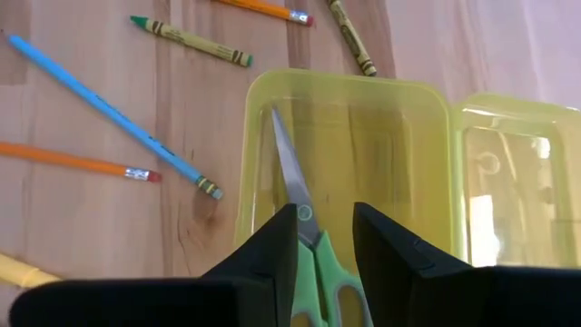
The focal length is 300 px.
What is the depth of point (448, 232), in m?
0.198
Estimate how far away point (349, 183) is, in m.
0.225
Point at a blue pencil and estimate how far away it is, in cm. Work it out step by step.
Location: (19, 44)
Edges: (9, 35), (221, 196)
Span in pixels = √((221 - 9)² + (196 - 35)²) = 266 px
Actual span ≈ 18.3 cm
Depth = focal length · actual span / span in pixels = 300 · 18.3 / 266 = 20.6 cm
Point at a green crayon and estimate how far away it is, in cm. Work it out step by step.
Location: (154, 26)
Edges: (131, 18), (251, 62)
Span in pixels = √((251 - 131)² + (62 - 18)²) = 128 px
Actual span ≈ 9.3 cm
Depth = focal length · actual span / span in pixels = 300 · 9.3 / 128 = 21.8 cm
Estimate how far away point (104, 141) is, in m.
0.204
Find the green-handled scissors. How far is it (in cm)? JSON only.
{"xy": [318, 259], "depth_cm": 20.4}
